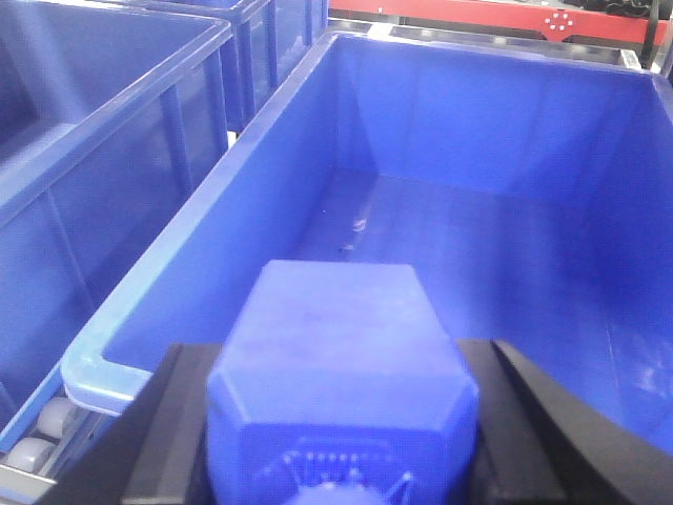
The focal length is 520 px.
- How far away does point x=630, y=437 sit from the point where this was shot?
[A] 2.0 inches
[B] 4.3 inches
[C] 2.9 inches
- [C]
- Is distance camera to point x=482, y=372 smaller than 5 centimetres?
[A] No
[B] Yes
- [A]
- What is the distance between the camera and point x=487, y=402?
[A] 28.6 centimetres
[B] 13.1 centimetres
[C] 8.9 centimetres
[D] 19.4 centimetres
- [C]
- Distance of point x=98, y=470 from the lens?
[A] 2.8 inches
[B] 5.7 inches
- [A]
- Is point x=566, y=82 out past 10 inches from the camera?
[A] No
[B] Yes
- [B]
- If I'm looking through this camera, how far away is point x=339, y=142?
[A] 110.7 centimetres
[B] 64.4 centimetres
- [B]
